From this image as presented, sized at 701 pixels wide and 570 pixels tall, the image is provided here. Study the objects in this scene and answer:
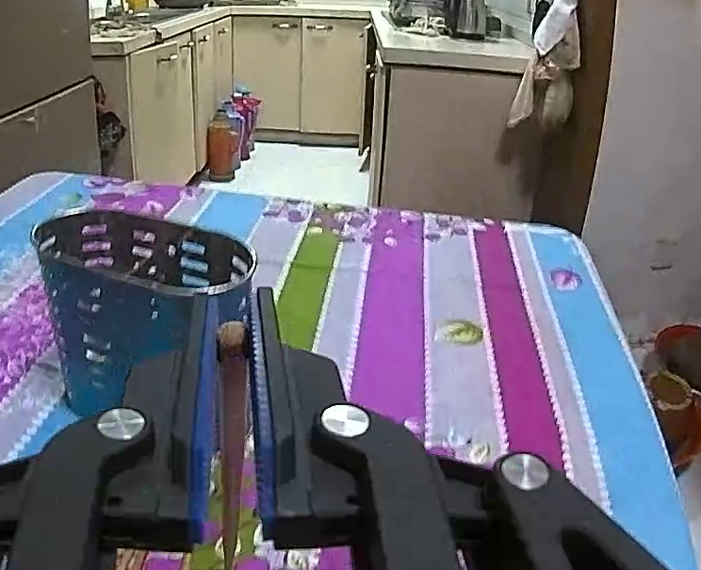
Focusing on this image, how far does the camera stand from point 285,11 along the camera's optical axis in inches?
109.79

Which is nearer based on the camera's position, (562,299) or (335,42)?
(562,299)

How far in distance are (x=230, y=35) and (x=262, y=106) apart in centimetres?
44.5

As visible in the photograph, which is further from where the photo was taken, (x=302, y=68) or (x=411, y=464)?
(x=302, y=68)

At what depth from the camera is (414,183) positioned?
1770 mm

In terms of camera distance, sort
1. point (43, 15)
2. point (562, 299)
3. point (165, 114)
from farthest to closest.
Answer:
point (165, 114), point (43, 15), point (562, 299)

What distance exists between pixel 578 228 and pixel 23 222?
1.40m

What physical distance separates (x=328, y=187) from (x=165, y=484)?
2.64 m

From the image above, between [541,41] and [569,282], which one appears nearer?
[569,282]

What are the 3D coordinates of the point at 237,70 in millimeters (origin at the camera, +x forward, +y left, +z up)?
(2941, 596, 1162)

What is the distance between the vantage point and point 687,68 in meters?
1.29

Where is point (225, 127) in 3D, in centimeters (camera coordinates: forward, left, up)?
(261.4, 58.4, 74.1)

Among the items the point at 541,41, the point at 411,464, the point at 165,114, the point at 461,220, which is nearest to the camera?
the point at 411,464

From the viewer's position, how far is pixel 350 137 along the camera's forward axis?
3.14 m

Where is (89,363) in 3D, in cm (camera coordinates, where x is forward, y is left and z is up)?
(35.4, 16.9, -5.7)

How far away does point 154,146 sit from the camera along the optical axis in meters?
1.94

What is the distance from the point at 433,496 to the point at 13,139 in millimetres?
1163

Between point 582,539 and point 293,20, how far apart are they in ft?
10.23

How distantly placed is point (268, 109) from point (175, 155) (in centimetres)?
102.7

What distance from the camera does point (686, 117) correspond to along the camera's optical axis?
136.2cm

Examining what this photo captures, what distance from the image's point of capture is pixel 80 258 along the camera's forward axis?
1.237 ft

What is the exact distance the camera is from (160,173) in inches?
80.99

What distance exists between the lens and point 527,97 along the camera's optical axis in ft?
4.85
